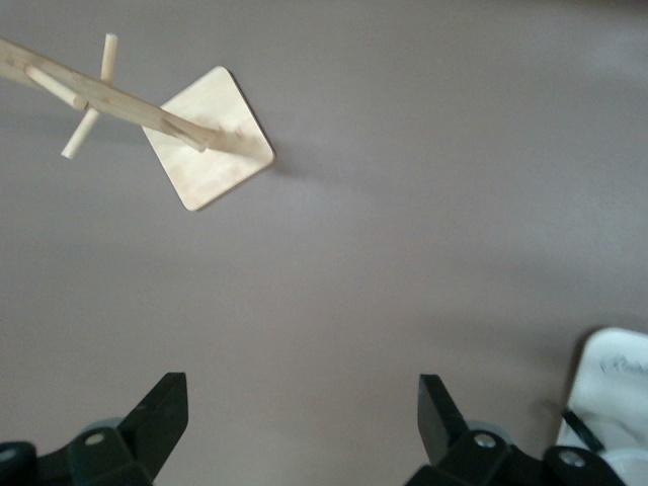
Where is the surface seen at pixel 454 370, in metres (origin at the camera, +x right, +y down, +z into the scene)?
(0.178, 0.173, 0.550)

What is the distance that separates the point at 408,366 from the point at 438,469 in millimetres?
497

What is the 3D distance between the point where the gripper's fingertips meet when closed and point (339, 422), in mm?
468

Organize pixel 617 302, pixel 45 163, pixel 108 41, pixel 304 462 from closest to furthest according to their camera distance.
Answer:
pixel 108 41 → pixel 617 302 → pixel 304 462 → pixel 45 163

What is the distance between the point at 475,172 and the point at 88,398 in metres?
0.715

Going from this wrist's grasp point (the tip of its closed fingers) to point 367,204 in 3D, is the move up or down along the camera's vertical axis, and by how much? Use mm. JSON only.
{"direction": "up", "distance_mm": 123}

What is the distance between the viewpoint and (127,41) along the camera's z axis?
598 mm

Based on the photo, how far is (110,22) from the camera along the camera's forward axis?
600 mm

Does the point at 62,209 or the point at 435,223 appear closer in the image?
the point at 435,223

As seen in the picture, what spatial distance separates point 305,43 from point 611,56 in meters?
0.392

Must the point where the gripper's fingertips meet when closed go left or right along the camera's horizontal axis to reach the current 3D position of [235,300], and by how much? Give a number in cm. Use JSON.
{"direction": "left", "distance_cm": 13.0}

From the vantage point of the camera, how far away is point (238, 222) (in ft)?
1.934

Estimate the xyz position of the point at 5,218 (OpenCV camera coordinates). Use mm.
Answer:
(-549, -50, 663)

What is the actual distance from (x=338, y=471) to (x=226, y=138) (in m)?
0.527

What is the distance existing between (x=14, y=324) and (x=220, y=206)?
17.23 inches

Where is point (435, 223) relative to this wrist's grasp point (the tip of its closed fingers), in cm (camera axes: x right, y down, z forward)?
(15.9, -9.5, 37.5)

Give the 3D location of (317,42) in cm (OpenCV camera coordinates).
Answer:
(-1.4, -28.7, 54.6)

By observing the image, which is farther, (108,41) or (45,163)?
(45,163)

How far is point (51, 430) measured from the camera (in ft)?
2.230

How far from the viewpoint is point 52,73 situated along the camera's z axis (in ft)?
0.975

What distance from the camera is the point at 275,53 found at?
0.558m

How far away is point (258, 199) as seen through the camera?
0.581 meters

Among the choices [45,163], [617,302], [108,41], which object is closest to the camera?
[108,41]

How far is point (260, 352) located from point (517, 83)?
0.520m

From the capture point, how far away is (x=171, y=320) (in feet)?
2.040

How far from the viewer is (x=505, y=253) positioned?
20.69 inches

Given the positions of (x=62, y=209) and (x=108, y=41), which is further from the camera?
(x=62, y=209)
